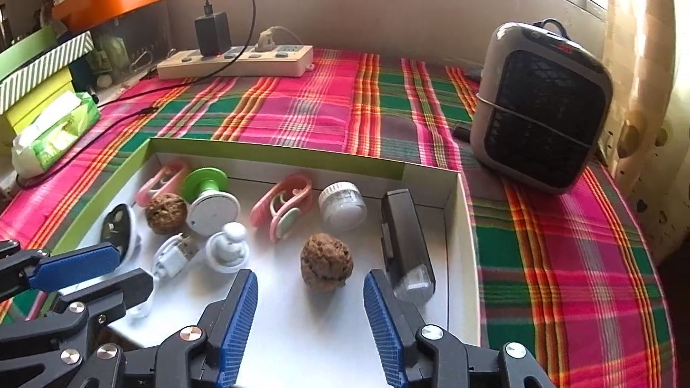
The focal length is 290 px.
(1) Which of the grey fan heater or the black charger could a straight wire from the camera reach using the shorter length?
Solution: the grey fan heater
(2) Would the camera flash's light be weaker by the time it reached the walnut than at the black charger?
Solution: no
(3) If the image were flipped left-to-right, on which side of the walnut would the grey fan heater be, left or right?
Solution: left
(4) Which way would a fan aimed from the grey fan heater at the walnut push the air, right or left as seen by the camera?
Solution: left
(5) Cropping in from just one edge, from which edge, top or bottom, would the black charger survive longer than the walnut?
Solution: bottom
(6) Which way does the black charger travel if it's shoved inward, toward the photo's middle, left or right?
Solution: right
